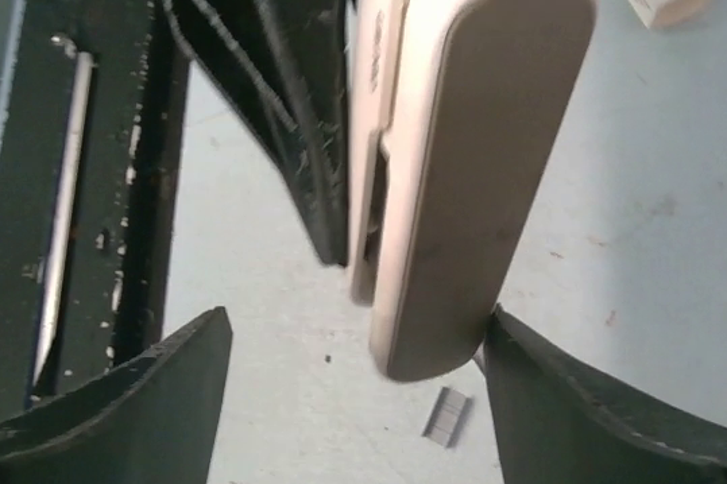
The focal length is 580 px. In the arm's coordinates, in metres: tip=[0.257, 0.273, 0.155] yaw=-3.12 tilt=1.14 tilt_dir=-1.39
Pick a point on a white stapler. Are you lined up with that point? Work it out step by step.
White stapler: pixel (472, 3)
Going straight down, the gripper lands at: (454, 353)
Offset right in the image ≈ 0.042 m
Offset up in the image ≈ 0.036 m
Image right, in the arm's axes = (cos(yaw), sin(yaw)) = (cos(-3.12), sin(-3.12)) = (-1.000, -0.022)
Image up, in the arm's axes = (-sin(yaw), cos(yaw)) = (0.022, -1.000)
Move = offset right × image right + offset up × image up = 0.042 × (-1.000, -0.022) + 0.036 × (0.022, -1.000) = (-0.041, -0.037) m
Target = tip + move = (0.257, 0.273) + (-0.041, -0.037) = (0.216, 0.236) m
Length of the move = √((-0.041)² + (-0.037)²) = 0.055 m
Lined up (within 0.02 m)? 0.055 ≥ 0.02, so no
